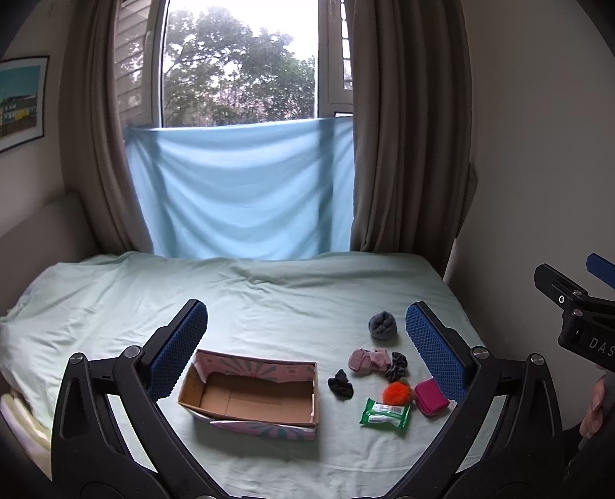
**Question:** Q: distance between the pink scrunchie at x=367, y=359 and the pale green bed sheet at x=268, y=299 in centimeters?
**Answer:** 42.7 centimeters.

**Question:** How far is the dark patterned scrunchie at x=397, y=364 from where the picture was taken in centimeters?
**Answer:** 55.7 centimeters.

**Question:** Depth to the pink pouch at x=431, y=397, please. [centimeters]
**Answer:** 44.3 centimeters.

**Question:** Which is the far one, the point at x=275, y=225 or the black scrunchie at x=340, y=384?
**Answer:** The point at x=275, y=225.

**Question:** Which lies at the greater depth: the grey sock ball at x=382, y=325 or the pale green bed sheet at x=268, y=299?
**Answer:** The pale green bed sheet.

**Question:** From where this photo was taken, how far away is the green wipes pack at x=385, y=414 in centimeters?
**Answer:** 43.1 centimeters.

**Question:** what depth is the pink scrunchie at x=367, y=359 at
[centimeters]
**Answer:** 58.6 centimeters.

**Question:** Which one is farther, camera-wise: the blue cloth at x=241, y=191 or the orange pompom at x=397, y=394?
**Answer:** The blue cloth.

